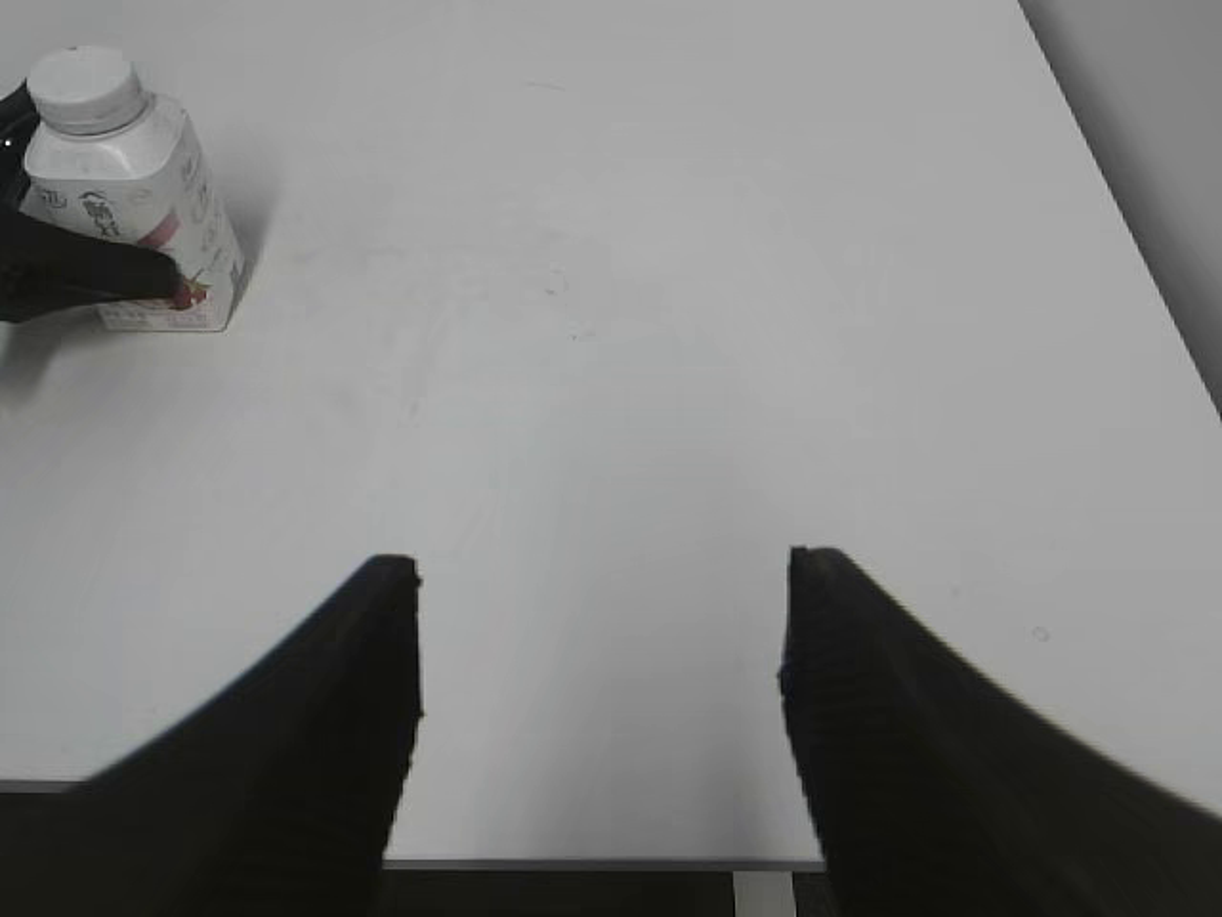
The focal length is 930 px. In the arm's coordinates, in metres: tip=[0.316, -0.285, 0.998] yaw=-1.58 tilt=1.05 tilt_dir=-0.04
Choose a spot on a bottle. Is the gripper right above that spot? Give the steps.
Bottle: at (117, 170)
Spot straight below the gripper: (568, 916)
Offset right in the picture ~ -0.179 m
Offset up in the picture ~ 0.251 m
Picture right, in the arm's axes = (cos(yaw), sin(yaw)) = (cos(-1.58), sin(-1.58)) = (-0.009, -1.000)
Picture up, in the arm's axes = (-sin(yaw), cos(yaw)) = (1.000, -0.009)
Move = offset right * picture right + offset up * picture up = -0.179 * (-0.009, -1.000) + 0.251 * (1.000, -0.009) = (0.253, 0.177) m
New position = tip + move = (0.316, -0.285) + (0.253, 0.177) = (0.569, -0.108) m
Length of the move = sqrt(0.253**2 + 0.177**2) = 0.309 m
Lined up (within 0.02 m)? 0.309 >= 0.02, so no
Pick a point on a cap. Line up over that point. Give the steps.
Cap: at (86, 90)
Spot straight below the gripper: (568, 916)
Offset right in the picture ~ -0.182 m
Offset up in the picture ~ 0.261 m
Picture right, in the arm's axes = (cos(yaw), sin(yaw)) = (cos(-1.58), sin(-1.58)) = (-0.009, -1.000)
Picture up, in the arm's axes = (-sin(yaw), cos(yaw)) = (1.000, -0.009)
Move = offset right * picture right + offset up * picture up = -0.182 * (-0.009, -1.000) + 0.261 * (1.000, -0.009) = (0.263, 0.180) m
New position = tip + move = (0.316, -0.285) + (0.263, 0.180) = (0.579, -0.105) m
Length of the move = sqrt(0.263**2 + 0.180**2) = 0.319 m
Lined up to begin with (within 0.02 m)? 0.319 >= 0.02, so no
